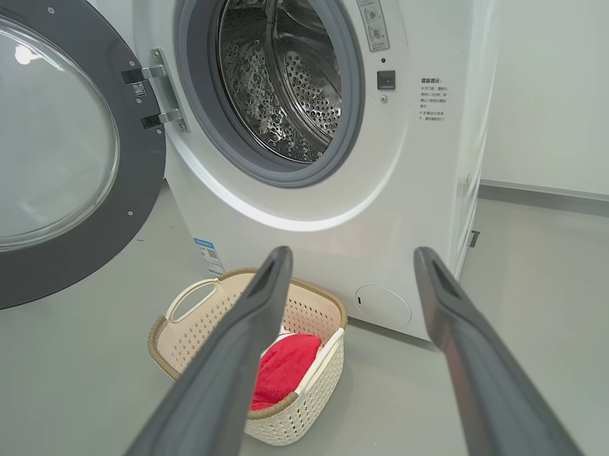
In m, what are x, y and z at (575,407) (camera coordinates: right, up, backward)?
(0.434, -0.288, -0.418)

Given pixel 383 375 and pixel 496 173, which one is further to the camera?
pixel 496 173

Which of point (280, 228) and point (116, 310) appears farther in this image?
point (116, 310)

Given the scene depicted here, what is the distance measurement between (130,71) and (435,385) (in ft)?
2.41

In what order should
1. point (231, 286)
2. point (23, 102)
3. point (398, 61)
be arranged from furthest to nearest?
1. point (231, 286)
2. point (23, 102)
3. point (398, 61)

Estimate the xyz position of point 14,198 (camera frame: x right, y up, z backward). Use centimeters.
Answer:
(-39.6, 4.0, -45.9)

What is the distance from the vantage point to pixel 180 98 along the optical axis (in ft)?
1.94

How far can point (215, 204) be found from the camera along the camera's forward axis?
0.67 meters

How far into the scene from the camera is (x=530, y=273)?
0.69m

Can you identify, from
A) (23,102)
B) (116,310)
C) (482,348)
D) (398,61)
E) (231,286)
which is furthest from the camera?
(116,310)

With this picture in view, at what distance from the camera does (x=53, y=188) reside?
492mm

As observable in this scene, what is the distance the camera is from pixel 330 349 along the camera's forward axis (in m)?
0.44

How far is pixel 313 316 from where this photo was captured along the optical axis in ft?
1.87

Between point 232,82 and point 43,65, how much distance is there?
0.26 m

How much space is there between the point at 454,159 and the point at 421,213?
0.290ft

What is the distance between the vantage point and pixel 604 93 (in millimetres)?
675

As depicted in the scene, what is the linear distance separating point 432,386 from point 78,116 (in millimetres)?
716

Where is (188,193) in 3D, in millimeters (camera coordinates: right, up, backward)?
(-246, 72, -697)

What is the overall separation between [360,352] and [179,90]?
1.934 ft

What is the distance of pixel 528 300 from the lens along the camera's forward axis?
2.041 ft

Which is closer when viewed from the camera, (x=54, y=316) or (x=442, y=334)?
(x=442, y=334)

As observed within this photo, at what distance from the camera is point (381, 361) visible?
56.8 centimetres

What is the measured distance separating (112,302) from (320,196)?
69.5cm
